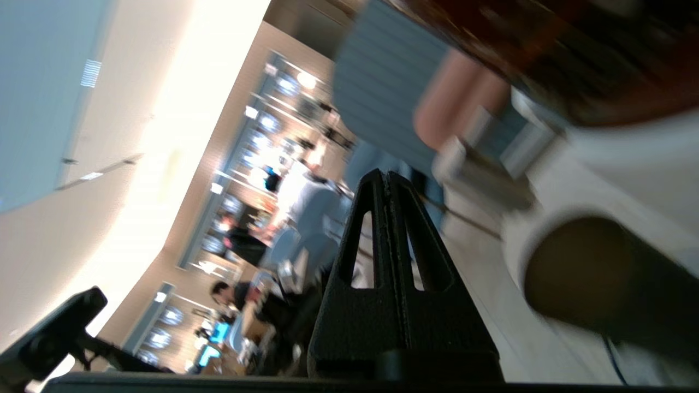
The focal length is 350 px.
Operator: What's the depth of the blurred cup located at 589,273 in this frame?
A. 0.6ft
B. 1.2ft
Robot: A.
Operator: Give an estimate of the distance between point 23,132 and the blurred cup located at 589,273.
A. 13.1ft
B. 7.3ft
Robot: A.
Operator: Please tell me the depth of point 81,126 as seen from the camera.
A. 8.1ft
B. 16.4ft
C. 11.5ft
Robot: C.
